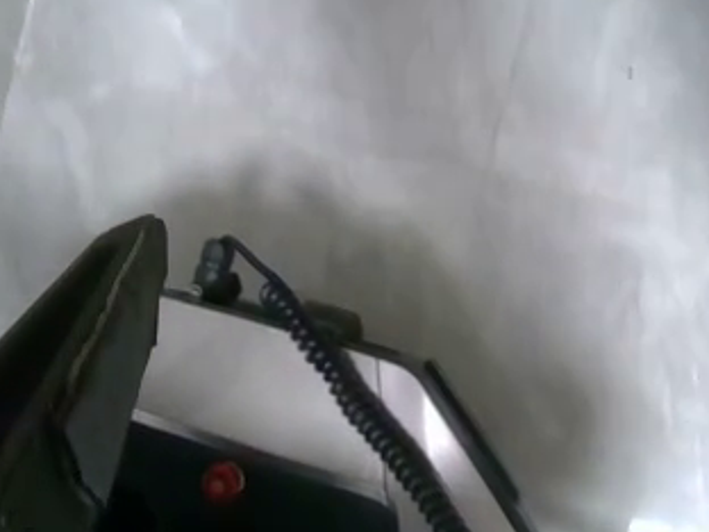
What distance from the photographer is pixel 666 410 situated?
68.8 cm

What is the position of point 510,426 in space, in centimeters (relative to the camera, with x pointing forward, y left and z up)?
(72.5, -15.3, -15.7)

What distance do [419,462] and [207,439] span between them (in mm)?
160

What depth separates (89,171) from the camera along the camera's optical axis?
2.797 ft

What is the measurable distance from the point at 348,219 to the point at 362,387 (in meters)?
0.296

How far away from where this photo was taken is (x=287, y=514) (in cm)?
52.9

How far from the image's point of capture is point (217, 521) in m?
0.540

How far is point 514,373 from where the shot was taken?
2.380ft

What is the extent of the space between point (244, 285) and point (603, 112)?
1.266ft

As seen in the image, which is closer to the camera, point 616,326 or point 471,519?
point 471,519

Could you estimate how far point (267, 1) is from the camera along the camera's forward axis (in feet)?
2.657

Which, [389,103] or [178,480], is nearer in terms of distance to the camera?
[178,480]

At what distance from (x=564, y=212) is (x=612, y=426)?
0.210 meters

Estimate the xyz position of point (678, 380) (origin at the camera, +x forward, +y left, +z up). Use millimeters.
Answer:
(686, -305, -108)

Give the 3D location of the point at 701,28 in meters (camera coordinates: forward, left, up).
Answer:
(0.698, -0.334, 0.229)

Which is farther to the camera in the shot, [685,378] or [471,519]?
[685,378]

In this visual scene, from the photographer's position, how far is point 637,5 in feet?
2.342

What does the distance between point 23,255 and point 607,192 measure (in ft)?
2.104

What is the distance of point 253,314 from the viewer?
21.26 inches

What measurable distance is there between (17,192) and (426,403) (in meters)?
0.596

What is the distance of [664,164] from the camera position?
0.698 metres
